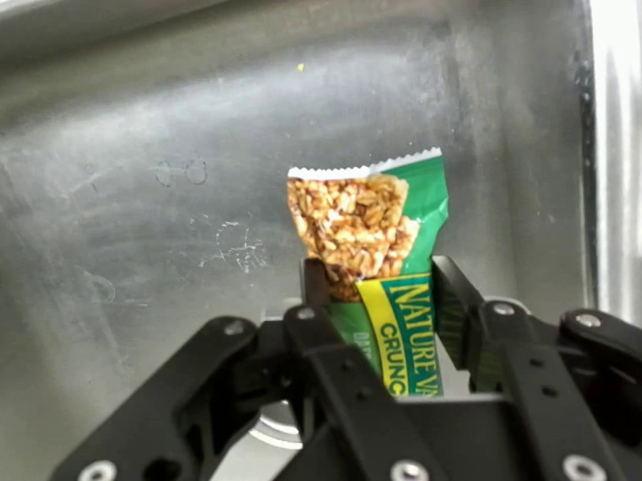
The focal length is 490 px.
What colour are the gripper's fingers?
The gripper's fingers are black.
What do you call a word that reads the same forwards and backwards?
A palindrome
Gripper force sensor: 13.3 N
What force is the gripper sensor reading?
The gripper force sensor reads 13.3 N.
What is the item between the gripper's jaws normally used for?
It is normally eaten as a snack.
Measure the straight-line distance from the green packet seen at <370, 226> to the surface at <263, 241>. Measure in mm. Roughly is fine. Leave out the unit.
192
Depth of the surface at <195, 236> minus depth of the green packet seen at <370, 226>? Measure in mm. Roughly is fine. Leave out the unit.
186
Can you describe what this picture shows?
A black robotic gripper is around a green Nature Valley Crunchy bar packet above a scratched grey metal surface with raised sides.
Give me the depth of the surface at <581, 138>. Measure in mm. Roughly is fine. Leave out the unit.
186
